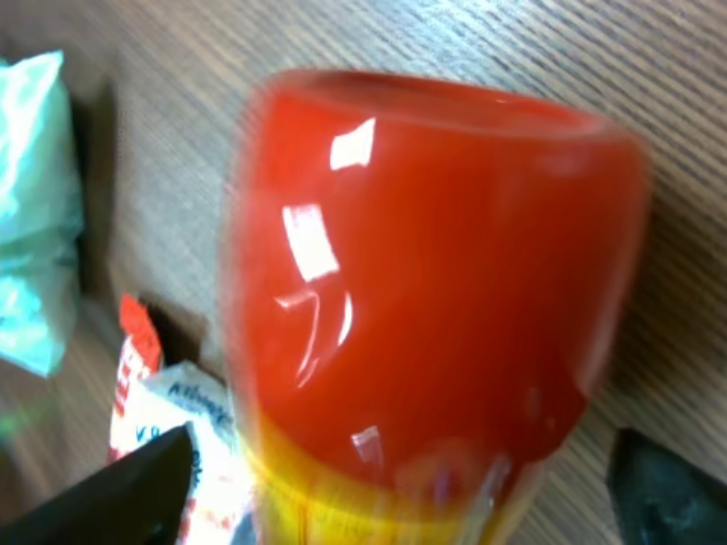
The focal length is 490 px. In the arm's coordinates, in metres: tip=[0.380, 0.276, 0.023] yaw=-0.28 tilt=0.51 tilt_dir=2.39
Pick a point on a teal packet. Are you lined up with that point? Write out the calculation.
Teal packet: at (3, 189)
Where the gripper would land: (403, 451)
Gap right in the image ≈ -0.157 m
Gap up in the image ≈ 0.046 m
Image right, in the arm's axes = (cos(yaw), sin(yaw)) = (cos(-0.28), sin(-0.28)) = (0.961, -0.276)
Image up, in the arm's axes = (-sin(yaw), cos(yaw)) = (0.276, 0.961)
Move = gap right · image right + gap up · image up = -0.157 · (0.961, -0.276) + 0.046 · (0.276, 0.961) = (-0.138, 0.088) m
Goal = tip + move = (0.380, 0.276) + (-0.138, 0.088) = (0.242, 0.364) m
Length of the move = √((-0.138)² + 0.088²) = 0.164 m
Lined up (within 0.02 m)? 0.164 ≥ 0.02, so no
